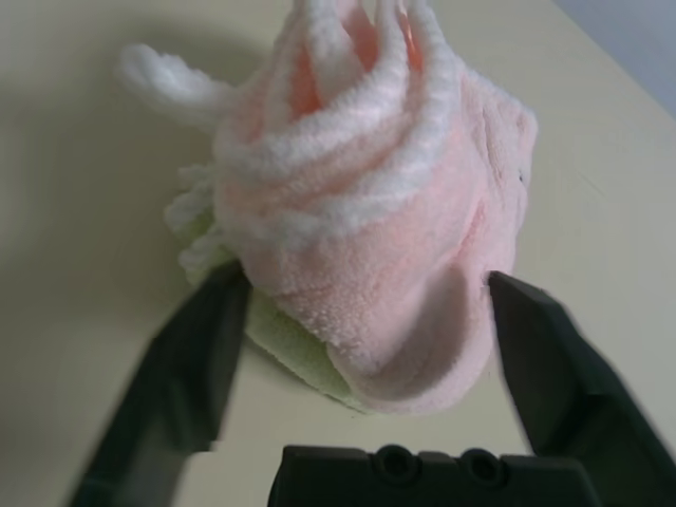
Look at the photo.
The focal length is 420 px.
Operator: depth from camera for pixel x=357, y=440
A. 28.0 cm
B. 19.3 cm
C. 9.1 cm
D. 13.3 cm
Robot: B
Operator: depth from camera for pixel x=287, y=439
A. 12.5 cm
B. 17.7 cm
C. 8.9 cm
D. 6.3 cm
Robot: B
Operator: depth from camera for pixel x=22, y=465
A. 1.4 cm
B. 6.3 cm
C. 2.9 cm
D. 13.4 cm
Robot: D
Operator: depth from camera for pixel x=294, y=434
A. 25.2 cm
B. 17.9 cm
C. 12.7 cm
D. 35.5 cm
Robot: B
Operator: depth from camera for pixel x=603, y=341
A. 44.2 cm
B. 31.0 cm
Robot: B
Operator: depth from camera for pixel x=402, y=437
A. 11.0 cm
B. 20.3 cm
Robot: B
